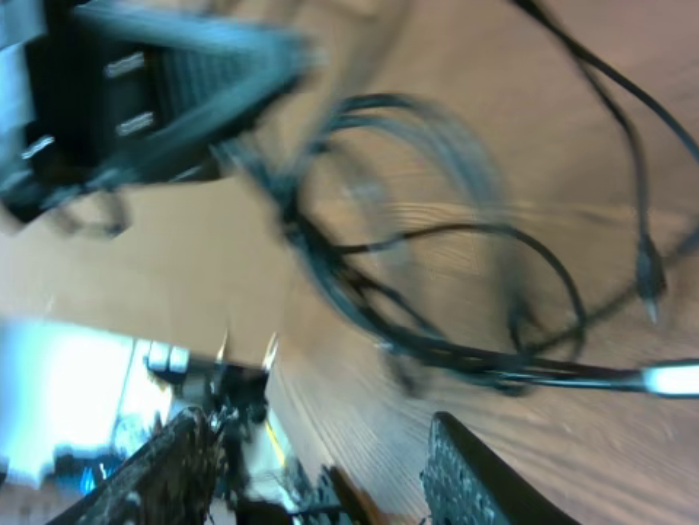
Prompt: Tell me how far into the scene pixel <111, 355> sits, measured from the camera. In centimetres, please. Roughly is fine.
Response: about 355 centimetres

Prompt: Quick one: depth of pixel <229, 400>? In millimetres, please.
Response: about 3617 millimetres

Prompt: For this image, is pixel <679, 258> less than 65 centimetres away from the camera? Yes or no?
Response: yes

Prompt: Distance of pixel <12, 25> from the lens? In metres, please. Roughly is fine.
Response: about 0.15 metres

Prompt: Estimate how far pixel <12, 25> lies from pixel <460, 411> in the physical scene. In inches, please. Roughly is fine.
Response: about 17 inches

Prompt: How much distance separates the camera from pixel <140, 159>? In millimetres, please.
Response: about 171 millimetres

